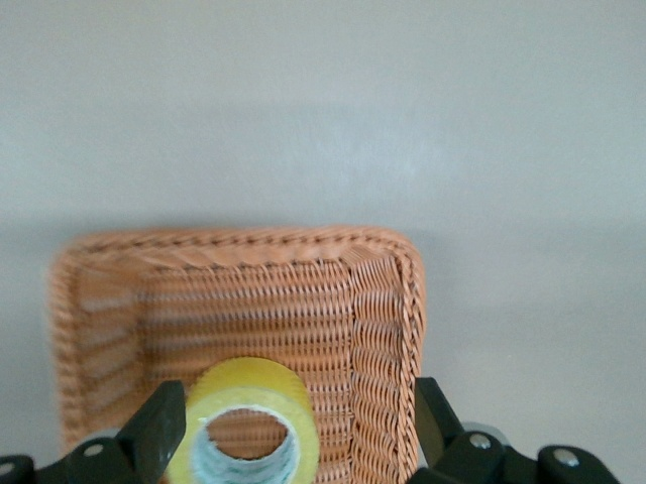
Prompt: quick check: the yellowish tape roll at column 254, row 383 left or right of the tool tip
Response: left

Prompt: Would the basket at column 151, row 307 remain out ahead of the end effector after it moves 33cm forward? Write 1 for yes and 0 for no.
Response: 0

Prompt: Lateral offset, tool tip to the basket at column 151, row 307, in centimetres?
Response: 12.3 left

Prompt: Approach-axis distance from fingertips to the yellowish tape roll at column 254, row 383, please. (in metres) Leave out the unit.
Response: 0.109

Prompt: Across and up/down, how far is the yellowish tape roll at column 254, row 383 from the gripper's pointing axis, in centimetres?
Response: 3.8 left, 5.3 down

